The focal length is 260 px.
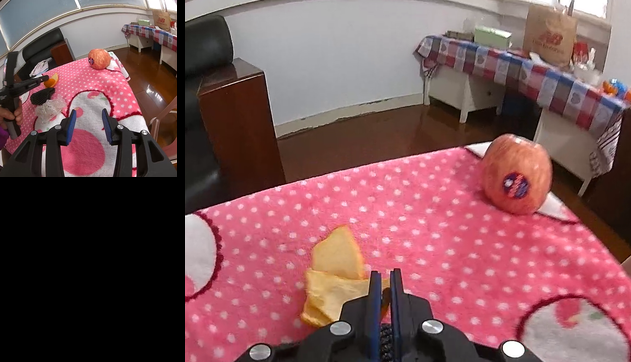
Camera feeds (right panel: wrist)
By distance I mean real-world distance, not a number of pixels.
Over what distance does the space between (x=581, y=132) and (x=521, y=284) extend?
1174 mm

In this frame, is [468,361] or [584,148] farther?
[584,148]

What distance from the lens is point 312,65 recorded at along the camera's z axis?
4.145 feet

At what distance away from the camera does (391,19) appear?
1.375m

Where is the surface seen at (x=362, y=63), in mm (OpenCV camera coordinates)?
(-258, -716, 1442)

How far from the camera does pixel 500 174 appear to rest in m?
0.234

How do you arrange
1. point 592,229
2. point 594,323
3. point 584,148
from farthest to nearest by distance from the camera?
1. point 584,148
2. point 592,229
3. point 594,323

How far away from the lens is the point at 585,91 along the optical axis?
0.916 meters

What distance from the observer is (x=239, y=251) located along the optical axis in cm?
18.7

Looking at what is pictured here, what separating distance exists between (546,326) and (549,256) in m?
0.073

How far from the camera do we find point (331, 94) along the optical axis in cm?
143.7

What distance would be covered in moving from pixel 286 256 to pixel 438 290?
0.127 m

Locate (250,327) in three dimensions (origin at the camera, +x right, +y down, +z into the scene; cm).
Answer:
(-11.1, 10.2, 13.7)

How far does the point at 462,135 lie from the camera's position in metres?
1.529

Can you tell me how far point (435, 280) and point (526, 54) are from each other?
61.30 inches

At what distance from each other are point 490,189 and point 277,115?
1376 millimetres

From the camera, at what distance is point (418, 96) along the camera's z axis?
6.014ft

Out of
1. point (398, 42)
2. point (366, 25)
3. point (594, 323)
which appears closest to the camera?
point (594, 323)

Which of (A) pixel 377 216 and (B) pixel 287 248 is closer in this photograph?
(B) pixel 287 248

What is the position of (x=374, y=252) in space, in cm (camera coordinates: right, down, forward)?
(-2.8, 5.8, 20.5)

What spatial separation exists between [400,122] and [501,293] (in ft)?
4.915

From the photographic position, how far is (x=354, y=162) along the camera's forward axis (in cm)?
121.1

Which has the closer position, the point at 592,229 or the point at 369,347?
the point at 369,347
